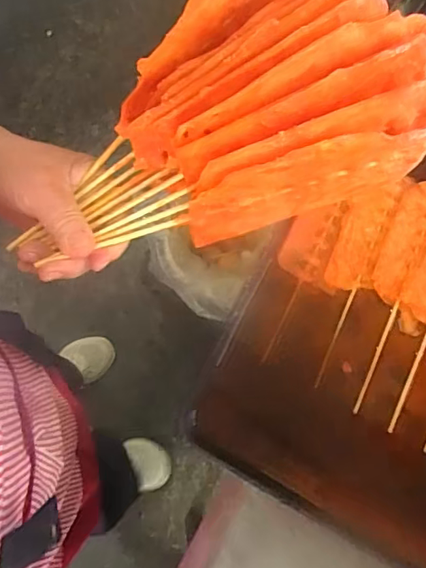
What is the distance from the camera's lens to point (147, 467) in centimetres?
122.1

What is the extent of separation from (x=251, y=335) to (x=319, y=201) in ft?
0.80

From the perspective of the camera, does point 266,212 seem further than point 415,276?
No

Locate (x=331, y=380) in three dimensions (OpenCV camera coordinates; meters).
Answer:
(0.126, 0.099, 0.586)

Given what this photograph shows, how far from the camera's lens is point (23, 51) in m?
1.38

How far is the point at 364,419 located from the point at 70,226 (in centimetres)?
40.7

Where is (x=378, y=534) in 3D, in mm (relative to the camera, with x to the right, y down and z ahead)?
(160, 239, 555)

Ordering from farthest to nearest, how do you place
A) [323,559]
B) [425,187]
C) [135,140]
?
[425,187] → [323,559] → [135,140]

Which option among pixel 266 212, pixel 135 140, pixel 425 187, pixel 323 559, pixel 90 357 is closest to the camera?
pixel 135 140

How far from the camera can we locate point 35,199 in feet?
1.02

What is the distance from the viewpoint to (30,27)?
4.510 ft

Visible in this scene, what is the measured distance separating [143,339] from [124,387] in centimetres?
12.4

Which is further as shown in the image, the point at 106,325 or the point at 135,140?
the point at 106,325

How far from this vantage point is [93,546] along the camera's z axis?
124.9cm

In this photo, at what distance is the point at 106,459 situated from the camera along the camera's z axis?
3.490 ft

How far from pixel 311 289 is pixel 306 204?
0.812ft

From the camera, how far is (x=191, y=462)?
4.167 ft

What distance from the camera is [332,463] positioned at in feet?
1.88

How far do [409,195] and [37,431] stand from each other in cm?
47.3

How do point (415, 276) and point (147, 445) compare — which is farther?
point (147, 445)

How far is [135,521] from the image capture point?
125.1 cm

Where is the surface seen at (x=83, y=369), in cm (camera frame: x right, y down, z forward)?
(-30.4, 19.3, 122.7)

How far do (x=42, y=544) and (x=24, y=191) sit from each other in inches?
9.34
